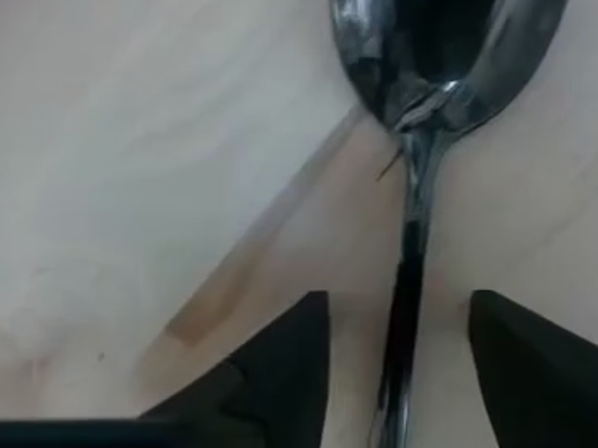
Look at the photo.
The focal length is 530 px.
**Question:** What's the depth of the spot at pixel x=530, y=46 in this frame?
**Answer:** 8.8 centimetres.

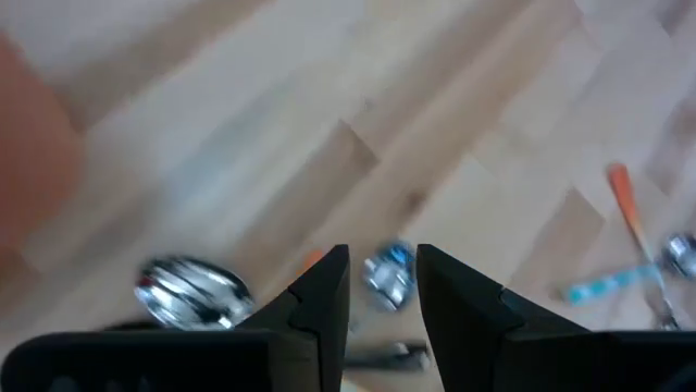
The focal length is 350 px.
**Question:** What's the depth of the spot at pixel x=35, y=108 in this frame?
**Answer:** 18.9 centimetres.

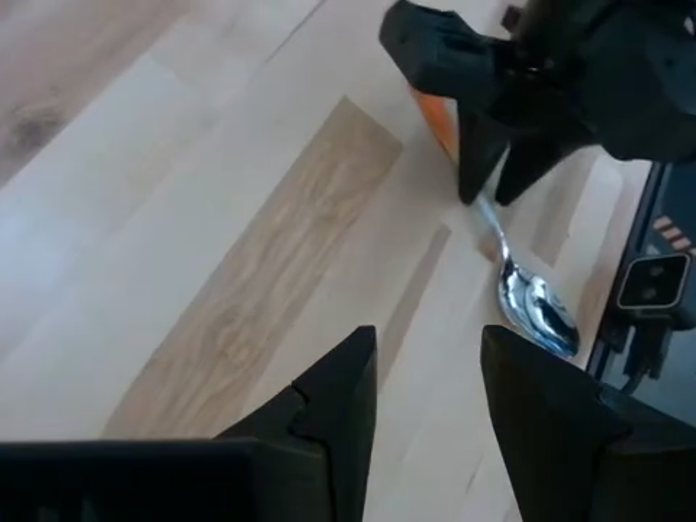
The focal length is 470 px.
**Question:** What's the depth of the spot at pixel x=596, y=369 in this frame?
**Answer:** 30.9 centimetres.

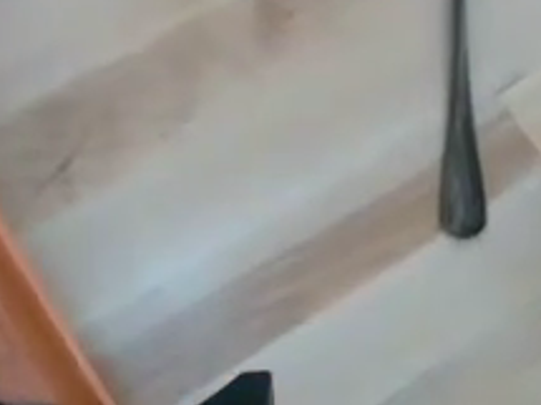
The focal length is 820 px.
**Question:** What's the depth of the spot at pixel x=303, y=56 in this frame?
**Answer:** 35.4 centimetres.

